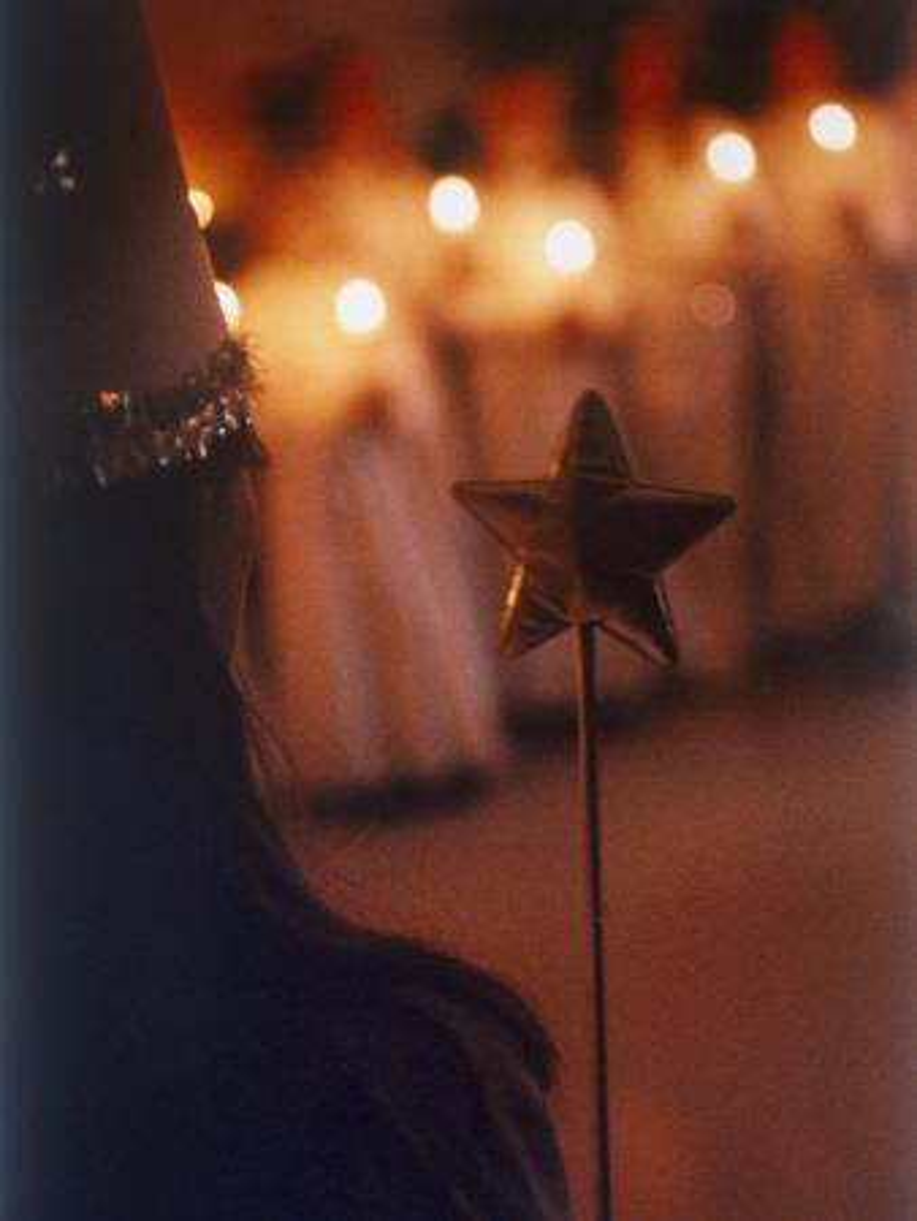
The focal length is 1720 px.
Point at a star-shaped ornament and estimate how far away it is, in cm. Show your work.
Pixel: (590, 541)
Opposite edges: (576, 405), (655, 660)
Size in pixels = sqrt((655 - 576)**2 + (660 - 405)**2) = 267 px
Real size ~ 10.8 cm
Depth = focal length * real size / size in pixels = 1720 * 10.8 / 267 = 69.6 cm
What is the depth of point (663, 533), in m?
0.695
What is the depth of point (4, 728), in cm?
64.7
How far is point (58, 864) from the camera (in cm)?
65.5
